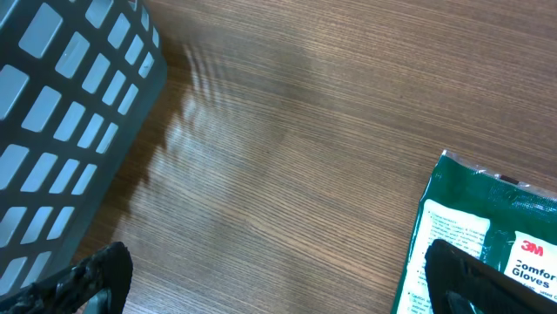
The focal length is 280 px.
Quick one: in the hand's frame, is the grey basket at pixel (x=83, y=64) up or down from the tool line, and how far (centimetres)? It's 4.6 cm up in the gripper's frame.
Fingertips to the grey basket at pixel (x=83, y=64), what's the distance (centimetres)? Looks like 17.9 cm.
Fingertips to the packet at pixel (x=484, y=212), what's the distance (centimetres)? Looks like 22.2 cm.
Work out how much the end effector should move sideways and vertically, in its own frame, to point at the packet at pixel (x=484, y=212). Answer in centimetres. It's 17.2 cm right and 7.2 cm down in the gripper's frame.
